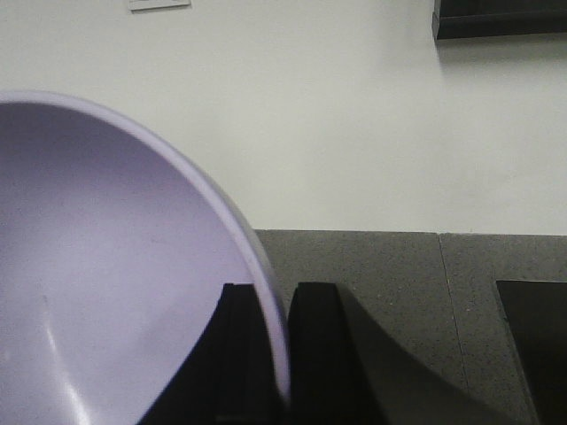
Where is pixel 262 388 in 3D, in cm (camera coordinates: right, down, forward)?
(-0.4, 3.3, 7.5)

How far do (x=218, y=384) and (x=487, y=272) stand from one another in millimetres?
602

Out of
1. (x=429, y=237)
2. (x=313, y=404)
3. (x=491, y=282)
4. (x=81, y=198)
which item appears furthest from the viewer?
(x=429, y=237)

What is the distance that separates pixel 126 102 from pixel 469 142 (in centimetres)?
49.7

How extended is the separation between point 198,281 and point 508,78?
53.2 cm

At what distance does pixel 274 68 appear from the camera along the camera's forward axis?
23.33 inches

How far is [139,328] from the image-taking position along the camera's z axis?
157 mm

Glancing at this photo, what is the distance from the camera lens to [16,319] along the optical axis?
0.156m

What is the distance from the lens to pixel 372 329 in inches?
3.57

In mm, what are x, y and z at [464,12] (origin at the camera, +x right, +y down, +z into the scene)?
(186, -190, 453)

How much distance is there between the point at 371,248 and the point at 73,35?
20.78 inches

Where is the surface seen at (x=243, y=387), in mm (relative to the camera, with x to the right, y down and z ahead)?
(-7, 32, 75)

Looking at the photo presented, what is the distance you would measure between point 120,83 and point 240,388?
0.647m

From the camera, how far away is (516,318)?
527 millimetres

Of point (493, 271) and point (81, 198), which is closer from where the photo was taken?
point (81, 198)

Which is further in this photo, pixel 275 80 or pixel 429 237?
pixel 429 237

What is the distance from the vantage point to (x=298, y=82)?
59.7cm

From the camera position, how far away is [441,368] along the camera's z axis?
1.590 feet

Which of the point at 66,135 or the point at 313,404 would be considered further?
the point at 66,135

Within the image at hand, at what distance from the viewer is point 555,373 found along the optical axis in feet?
1.514

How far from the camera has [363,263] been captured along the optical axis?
641mm

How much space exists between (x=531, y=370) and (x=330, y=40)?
44.4 cm

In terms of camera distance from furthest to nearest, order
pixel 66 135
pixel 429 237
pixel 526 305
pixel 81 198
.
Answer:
pixel 429 237 > pixel 526 305 > pixel 81 198 > pixel 66 135
